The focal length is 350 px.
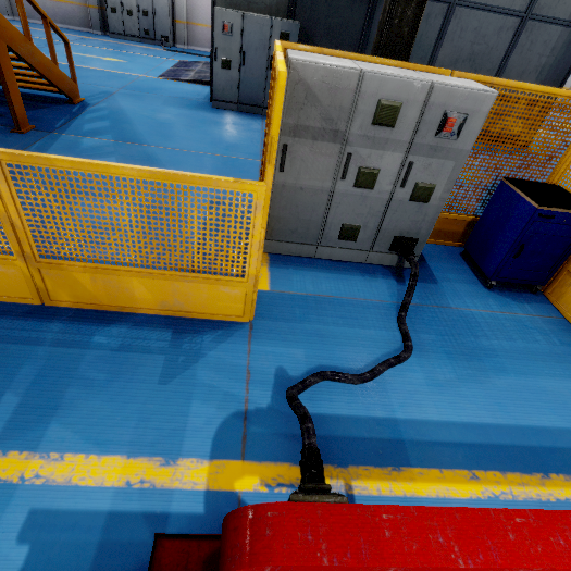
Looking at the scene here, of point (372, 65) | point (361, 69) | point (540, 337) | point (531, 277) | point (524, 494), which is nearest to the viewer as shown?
point (524, 494)

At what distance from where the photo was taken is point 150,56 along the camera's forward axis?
1399 cm

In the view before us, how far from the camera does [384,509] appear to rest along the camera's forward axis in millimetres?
1867

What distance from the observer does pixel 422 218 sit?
4.29m

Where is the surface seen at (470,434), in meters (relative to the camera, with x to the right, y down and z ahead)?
(1.56, 1.26, 2.99)

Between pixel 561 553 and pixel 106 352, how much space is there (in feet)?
10.9

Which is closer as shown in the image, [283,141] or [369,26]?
[283,141]

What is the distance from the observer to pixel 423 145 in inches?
146

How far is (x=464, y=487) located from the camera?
2640mm

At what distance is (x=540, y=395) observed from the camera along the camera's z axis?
136 inches

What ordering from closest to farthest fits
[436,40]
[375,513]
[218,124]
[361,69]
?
[375,513], [361,69], [218,124], [436,40]

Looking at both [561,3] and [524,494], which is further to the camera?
[561,3]

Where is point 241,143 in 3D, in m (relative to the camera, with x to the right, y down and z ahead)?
(-0.98, -3.17, 7.66)

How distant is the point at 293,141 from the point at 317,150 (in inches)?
10.8

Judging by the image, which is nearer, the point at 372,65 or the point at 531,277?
the point at 372,65

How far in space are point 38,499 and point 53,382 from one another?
87 centimetres

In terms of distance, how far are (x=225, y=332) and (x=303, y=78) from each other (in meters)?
2.54

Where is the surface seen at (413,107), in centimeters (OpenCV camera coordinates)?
(128, -178, 347)

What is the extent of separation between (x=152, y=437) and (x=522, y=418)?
125 inches

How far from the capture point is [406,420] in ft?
9.83

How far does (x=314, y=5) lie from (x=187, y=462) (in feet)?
34.3

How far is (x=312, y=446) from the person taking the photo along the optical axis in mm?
2128

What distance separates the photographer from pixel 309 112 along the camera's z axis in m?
3.46
